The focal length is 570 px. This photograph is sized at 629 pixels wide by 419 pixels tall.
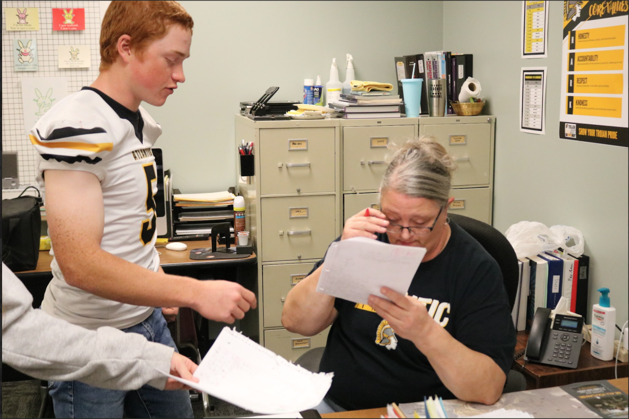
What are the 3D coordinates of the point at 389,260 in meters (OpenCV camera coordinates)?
(0.15, 0.10, 1.16)

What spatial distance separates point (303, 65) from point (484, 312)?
227 centimetres

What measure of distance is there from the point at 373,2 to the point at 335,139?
3.47ft

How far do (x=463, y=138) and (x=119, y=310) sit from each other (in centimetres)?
206

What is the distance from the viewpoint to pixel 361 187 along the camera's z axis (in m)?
2.87

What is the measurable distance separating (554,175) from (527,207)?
26cm

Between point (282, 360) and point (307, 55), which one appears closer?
point (282, 360)

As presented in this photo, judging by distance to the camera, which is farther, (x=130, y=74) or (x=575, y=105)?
(x=575, y=105)

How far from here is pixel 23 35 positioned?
2.93 metres

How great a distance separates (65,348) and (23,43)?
2.36 m

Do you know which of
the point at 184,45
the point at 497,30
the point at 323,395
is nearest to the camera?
the point at 323,395

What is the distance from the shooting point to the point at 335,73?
128 inches

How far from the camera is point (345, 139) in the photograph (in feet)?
9.22

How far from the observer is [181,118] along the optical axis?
10.6 ft

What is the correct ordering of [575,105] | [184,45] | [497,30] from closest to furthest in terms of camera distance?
[184,45]
[575,105]
[497,30]

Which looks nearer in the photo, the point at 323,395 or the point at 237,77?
the point at 323,395

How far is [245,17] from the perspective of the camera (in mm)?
3207

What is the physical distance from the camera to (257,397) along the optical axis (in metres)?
1.18

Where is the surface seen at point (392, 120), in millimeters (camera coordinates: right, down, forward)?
(393, -444, 2850)

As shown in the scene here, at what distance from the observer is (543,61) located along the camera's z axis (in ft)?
8.18

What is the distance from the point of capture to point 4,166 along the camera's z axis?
293 centimetres

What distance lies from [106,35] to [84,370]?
78 centimetres

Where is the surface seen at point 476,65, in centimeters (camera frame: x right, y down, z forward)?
(87, -77, 306)
